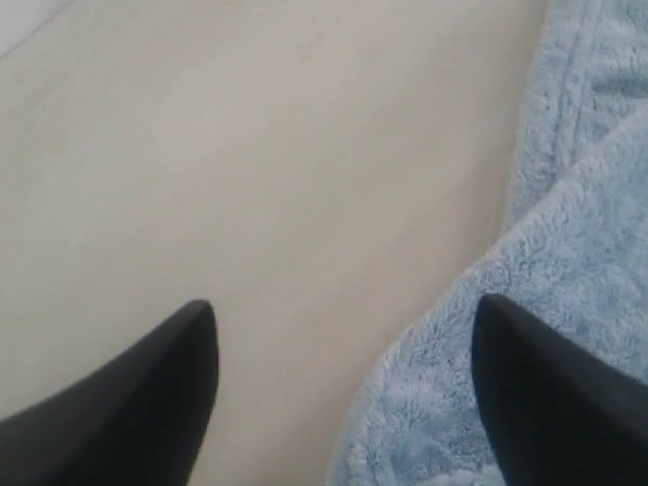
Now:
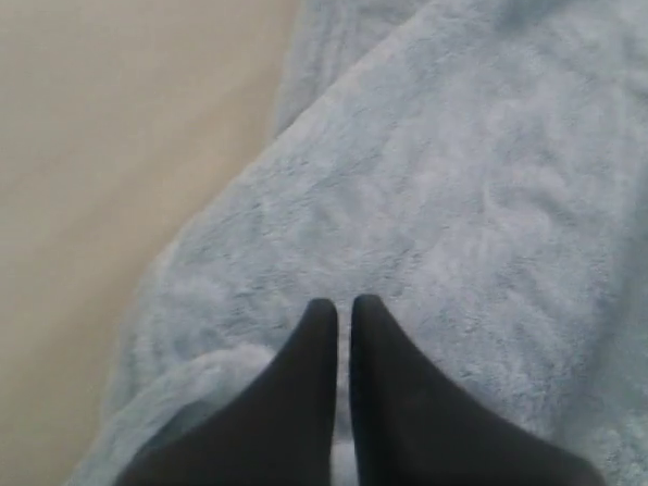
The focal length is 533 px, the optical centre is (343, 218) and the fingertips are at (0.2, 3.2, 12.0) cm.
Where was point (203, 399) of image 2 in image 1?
out of view
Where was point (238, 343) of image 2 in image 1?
[469, 463]
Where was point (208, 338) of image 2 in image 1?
[432, 455]
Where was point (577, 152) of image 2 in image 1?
out of view
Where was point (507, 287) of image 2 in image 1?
out of view
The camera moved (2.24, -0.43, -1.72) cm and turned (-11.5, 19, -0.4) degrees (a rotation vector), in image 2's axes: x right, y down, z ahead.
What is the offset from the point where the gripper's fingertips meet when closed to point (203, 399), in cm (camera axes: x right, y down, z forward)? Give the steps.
Same point in image 1: out of view, so can't triangulate
Estimated depth ~ 19.8 cm
Right of the camera = (x - centre x) * depth / focal length = (203 - 343) * 19.8 / 533 = -5.2 cm
Down from the camera = (y - centre y) * depth / focal length = (399 - 218) * 19.8 / 533 = 6.7 cm
From the fingertips = (right, down, depth) - fingertips = (-5.2, 6.7, 19.8) - (0.2, 3.2, 12.0) = (-5.4, 3.5, 7.8) cm
Is that point where the fingertips would close? no
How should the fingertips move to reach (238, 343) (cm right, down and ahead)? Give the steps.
Same point in image 1: (469, 463)
Lens distortion: small
Corrected for the turn = (469, 463) rotated by (11.5, -19, 0.4) degrees = (286, 339)
Disparity in x = 286 - 238 = 48 px
Pixels from centre = 286 - 343 = -57 px
Depth = (focal length * move right - pixels from centre * move ahead) / disparity = (533 * 2.24 - (-57) * (-1.72)) / 48 = (1193.92 - 98.04) / 48 = 1095.88 / 48 = 22.8 cm
Right of the camera = (x - centre x) * depth / focal length = (238 - 343) * 22.8 / 533 = -4.5 cm
Down from the camera = (y - centre y) * depth / focal length = (343 - 218) * 22.8 / 533 = 5.3 cm
From the fingertips = (right, down, depth) - fingertips = (-4.5, 5.3, 22.8) - (0.2, 3.2, 12.0) = (-4.7, 2.1, 10.8) cm
Is that point where the fingertips would close? no
